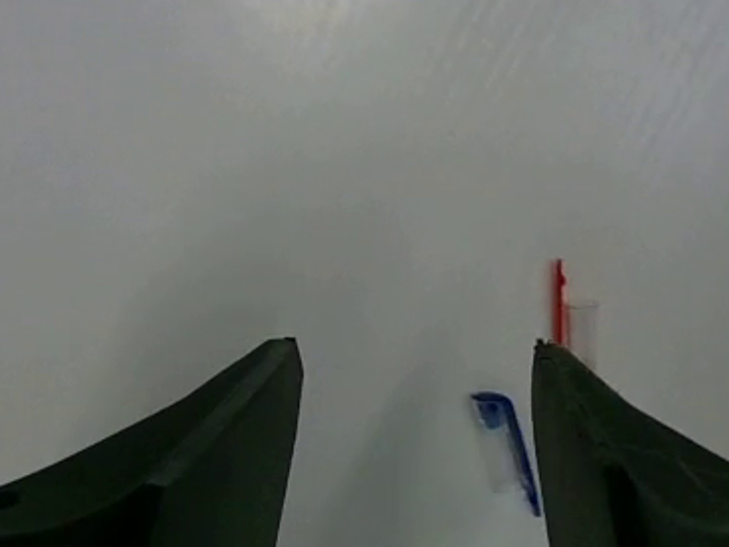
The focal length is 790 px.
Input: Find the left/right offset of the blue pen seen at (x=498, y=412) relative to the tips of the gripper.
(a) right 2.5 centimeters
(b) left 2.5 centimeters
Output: (a)
